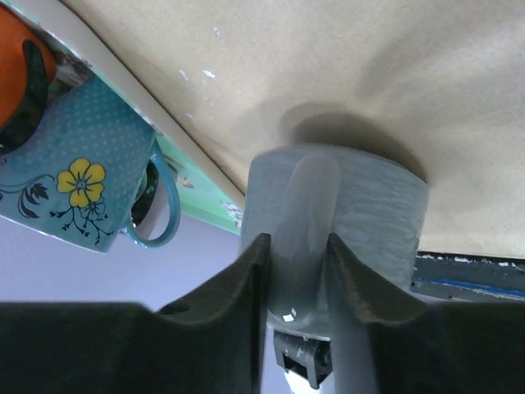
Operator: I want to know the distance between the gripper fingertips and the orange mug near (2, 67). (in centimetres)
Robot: Roughly 19.5 centimetres
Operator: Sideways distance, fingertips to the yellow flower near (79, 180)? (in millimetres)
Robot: 130 millimetres left
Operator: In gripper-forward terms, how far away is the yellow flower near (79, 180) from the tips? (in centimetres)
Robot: Roughly 5.9 centimetres
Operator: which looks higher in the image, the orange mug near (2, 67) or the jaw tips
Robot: The orange mug near (2, 67)
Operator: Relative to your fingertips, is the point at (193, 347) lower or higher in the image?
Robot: Lower
